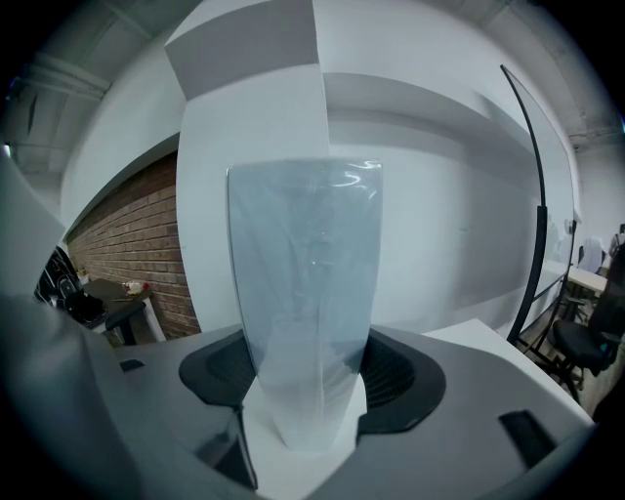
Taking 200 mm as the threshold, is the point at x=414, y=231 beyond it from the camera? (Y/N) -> Y
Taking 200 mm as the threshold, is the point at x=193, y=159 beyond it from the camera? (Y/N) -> Y
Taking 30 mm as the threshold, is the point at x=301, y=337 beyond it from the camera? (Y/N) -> Y
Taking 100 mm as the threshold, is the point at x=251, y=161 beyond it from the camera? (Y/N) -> Y
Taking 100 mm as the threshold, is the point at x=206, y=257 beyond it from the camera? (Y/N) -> Y
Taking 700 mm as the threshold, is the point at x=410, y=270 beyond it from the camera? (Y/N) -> N
